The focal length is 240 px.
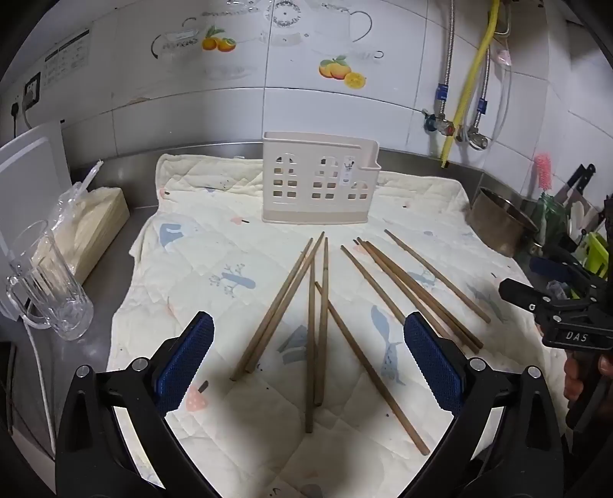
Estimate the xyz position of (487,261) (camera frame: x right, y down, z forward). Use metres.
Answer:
(0.353, 0.027, 0.368)

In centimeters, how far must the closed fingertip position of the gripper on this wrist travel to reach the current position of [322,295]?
15.0

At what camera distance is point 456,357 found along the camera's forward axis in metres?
0.07

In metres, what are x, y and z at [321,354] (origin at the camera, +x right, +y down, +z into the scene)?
(0.012, 0.105, 0.215)

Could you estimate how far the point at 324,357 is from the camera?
0.21 m

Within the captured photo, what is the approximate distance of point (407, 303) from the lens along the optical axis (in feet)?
0.91

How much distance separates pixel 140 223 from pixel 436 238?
575mm

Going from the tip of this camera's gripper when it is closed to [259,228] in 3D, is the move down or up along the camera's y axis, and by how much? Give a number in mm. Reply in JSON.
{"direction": "up", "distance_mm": 66}

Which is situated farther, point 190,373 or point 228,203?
point 228,203

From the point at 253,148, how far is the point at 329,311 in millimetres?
321

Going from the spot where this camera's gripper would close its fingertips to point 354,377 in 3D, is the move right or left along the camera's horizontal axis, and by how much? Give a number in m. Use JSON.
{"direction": "right", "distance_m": 0.043}

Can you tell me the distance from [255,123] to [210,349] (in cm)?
39.5

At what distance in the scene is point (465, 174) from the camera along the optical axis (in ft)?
1.77

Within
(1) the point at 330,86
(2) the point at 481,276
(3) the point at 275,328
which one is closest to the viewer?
(3) the point at 275,328

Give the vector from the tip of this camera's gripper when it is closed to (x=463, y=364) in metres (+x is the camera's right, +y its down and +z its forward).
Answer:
(0.055, 0.006, -0.068)

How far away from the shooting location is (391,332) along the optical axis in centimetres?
24.0

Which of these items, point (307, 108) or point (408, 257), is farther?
point (307, 108)

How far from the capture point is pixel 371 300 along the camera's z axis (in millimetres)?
278

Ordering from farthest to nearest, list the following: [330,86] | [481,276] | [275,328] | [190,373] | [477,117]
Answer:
1. [477,117]
2. [330,86]
3. [481,276]
4. [275,328]
5. [190,373]

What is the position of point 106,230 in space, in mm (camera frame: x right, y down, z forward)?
(-353, -30, 296)

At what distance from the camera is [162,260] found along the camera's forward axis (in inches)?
11.21

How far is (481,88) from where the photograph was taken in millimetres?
369

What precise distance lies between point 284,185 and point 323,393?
0.948 feet

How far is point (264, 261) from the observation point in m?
0.32

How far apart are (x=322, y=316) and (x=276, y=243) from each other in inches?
5.58

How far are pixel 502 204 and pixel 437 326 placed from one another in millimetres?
456

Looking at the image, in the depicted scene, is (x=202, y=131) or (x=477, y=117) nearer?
(x=202, y=131)
